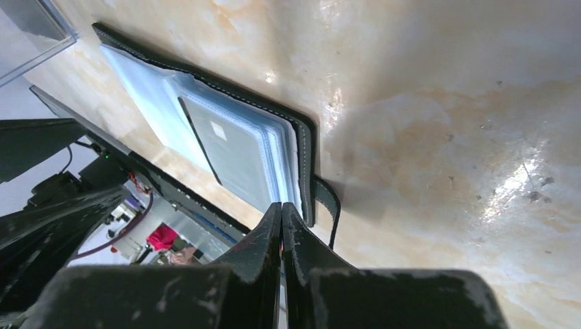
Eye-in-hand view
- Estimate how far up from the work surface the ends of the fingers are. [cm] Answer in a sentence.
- The drop is 2.2 centimeters.
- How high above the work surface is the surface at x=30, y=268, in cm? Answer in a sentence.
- It's 11.9 centimeters up.
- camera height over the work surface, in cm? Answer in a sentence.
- It's 7.1 centimeters up.
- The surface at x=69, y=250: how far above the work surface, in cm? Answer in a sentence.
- It's 10.3 centimeters up.
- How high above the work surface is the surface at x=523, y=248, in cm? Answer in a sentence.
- It's 0.0 centimeters up.
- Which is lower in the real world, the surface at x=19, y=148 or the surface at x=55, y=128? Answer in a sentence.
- The surface at x=55, y=128 is lower.
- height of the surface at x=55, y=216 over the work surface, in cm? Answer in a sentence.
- It's 9.1 centimeters up.
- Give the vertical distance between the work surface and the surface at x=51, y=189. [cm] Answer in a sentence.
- It's 10.9 centimeters up.
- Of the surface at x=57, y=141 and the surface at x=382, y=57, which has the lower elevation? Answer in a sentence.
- The surface at x=382, y=57 is lower.
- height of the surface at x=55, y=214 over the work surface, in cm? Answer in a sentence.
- It's 9.0 centimeters up.
